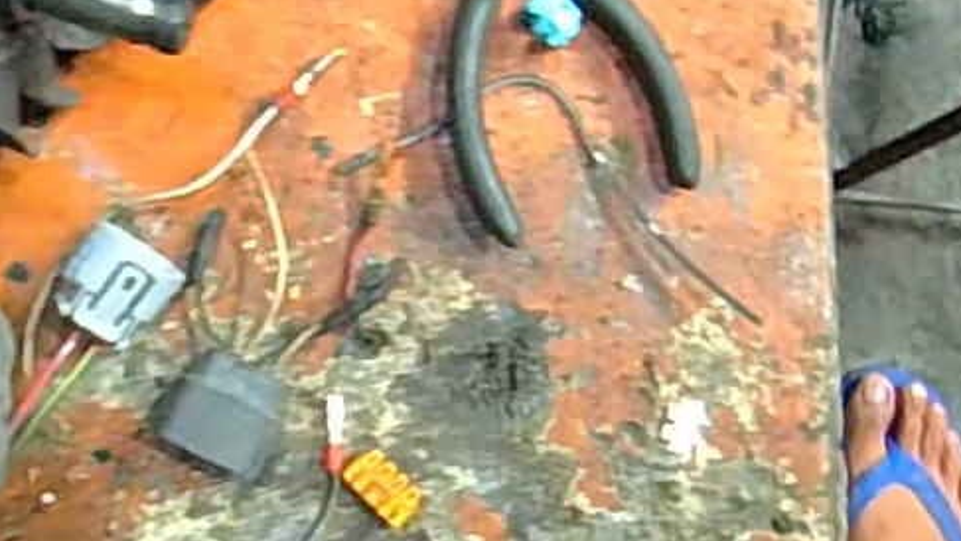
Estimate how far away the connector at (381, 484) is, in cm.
35.6
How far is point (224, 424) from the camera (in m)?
0.342
